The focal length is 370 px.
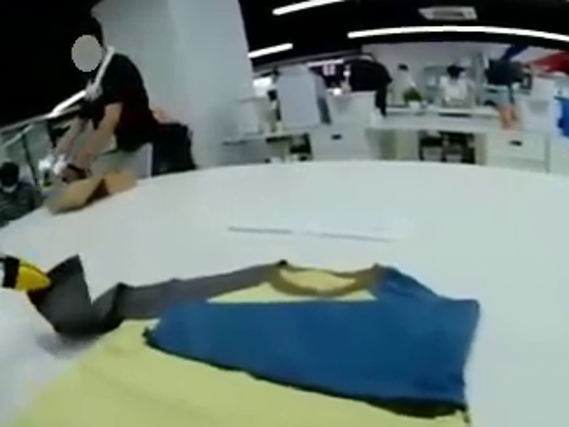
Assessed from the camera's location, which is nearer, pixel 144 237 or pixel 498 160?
pixel 144 237

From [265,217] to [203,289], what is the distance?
10.61 inches

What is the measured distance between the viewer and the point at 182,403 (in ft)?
0.76

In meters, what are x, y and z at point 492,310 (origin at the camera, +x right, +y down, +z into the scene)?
(0.205, 0.082, 0.314)

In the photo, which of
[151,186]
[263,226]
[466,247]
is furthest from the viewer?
[151,186]

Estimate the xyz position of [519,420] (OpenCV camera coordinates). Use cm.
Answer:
(16.1, 12.3, 18.2)

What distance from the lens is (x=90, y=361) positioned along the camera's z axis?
0.30 meters

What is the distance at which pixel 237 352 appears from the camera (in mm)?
290

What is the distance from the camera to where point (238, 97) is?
3501 mm

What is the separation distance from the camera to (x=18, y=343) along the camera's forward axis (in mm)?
358

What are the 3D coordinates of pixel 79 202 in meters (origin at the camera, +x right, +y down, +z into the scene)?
(-0.750, -0.077, 1.240)

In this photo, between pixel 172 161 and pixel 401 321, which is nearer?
pixel 401 321

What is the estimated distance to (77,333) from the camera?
35.7cm

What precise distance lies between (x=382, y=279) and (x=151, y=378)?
253mm

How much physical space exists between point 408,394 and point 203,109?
10.292 feet

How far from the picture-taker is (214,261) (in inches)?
20.60

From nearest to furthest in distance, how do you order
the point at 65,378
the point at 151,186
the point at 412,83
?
the point at 65,378, the point at 151,186, the point at 412,83

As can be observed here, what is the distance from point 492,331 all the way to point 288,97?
100.63 inches

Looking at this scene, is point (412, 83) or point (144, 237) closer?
point (144, 237)

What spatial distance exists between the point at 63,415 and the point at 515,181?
933 mm

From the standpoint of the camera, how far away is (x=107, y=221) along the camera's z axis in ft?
3.01

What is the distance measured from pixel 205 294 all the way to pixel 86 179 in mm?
1167

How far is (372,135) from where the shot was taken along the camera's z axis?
2517 mm
